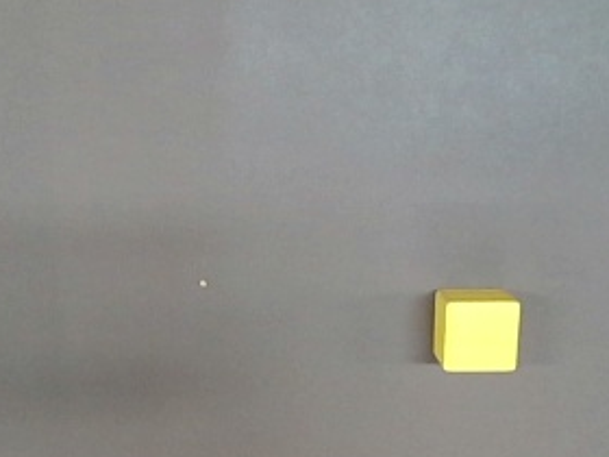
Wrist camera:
Question: How far should the jaws open to grab the yellow block?
Answer: approximately 5.5 cm

Question: How far back from the lens is the yellow block?
Answer: approximately 56.7 cm

